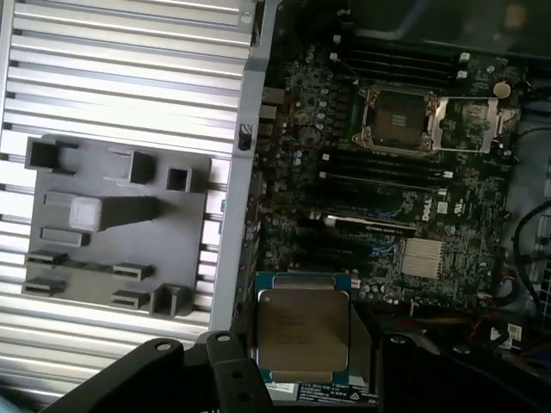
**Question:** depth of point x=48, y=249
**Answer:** It's about 43 centimeters away.

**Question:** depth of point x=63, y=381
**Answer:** It's about 45 centimeters away.

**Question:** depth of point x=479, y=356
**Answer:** It's about 10 centimeters away.

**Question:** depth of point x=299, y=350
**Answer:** It's about 16 centimeters away.

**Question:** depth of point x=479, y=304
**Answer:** It's about 41 centimeters away.

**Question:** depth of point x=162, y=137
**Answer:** It's about 43 centimeters away.

